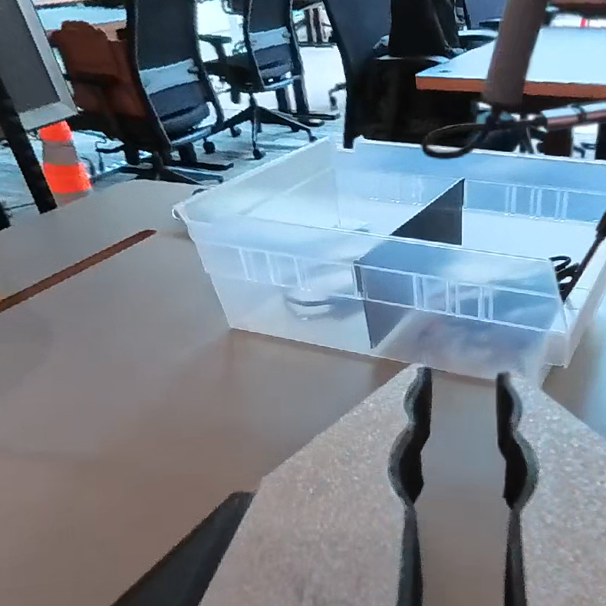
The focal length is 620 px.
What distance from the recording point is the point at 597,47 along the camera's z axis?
1.965 metres

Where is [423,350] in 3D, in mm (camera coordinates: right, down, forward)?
(88, 36, 447)

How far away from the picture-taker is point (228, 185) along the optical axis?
54.8 centimetres

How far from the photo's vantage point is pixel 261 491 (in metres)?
0.096

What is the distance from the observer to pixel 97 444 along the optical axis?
0.431 meters

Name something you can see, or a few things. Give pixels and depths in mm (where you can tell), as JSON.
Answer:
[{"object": "clear divided tray", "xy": [287, 268]}, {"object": "worktop", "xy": [64, 412], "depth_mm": 474}]

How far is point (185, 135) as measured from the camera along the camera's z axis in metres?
3.109

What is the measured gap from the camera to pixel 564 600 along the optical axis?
2.58 inches

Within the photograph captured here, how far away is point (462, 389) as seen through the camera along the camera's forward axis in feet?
1.379

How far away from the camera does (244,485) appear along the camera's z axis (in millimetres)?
370
